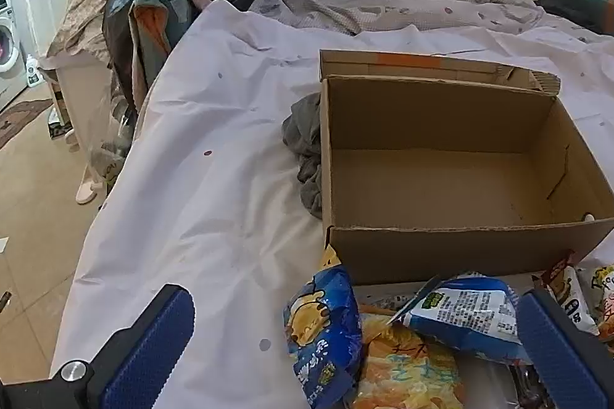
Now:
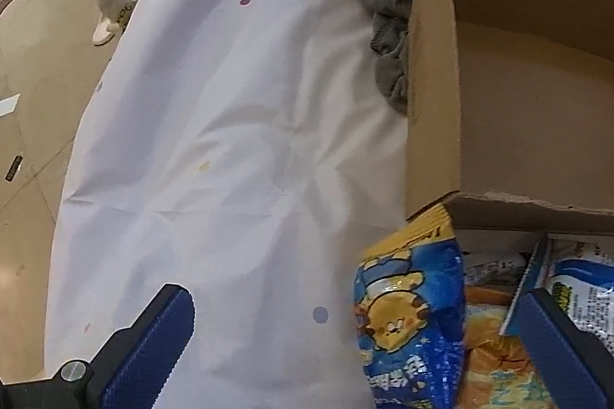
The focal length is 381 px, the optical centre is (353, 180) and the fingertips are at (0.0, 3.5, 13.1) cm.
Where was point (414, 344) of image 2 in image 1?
[321, 335]
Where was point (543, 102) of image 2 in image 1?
[427, 192]
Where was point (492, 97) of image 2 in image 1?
[383, 196]
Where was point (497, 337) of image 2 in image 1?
[386, 330]
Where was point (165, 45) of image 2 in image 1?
[152, 180]
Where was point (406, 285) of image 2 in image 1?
[313, 299]
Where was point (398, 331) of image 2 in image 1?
[310, 330]
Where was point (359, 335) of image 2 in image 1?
[289, 344]
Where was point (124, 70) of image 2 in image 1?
[125, 193]
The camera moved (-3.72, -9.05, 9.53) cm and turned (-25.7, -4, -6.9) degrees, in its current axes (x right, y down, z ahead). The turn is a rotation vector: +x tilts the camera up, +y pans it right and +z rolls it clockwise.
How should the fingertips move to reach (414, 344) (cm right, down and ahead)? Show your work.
Same point in image 1: (321, 335)
Lens distortion: significant, but it mostly cancels in the depth
Corrected for the turn = (321, 335) rotated by (25.7, 4, 6.9) degrees = (342, 153)
Shift in y = 153 - 344 = -191 px
Pixels from centre = 153 - 180 = -27 px
Depth = (focal length * move down - pixels from centre * move ahead) / shift = (381 * (-9.05) - (-27) * 9.53) / (-191) = (-3448.05 - (-257.31)) / (-191) = -3190.74 / (-191) = 16.7 cm
Right of the camera ≈ 2.9 cm
Down from the camera ≈ 7.8 cm
Offset = (right, down, depth) - fingertips = (2.9, 7.8, 16.7) - (0.0, 3.5, 13.1) = (2.9, 4.3, 3.6) cm
Would closing now pinch that exact spot? no
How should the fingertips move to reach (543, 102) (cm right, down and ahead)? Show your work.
Same point in image 1: (427, 192)
Lens distortion: too large to triangulate
Estimated depth ≈ 28.5 cm
Right of the camera ≈ 15.8 cm
Down from the camera ≈ -6.6 cm
Offset = (right, down, depth) - fingertips = (15.8, -6.6, 28.5) - (0.0, 3.5, 13.1) = (15.8, -10.1, 15.4) cm
Would closing now pinch that exact spot? no
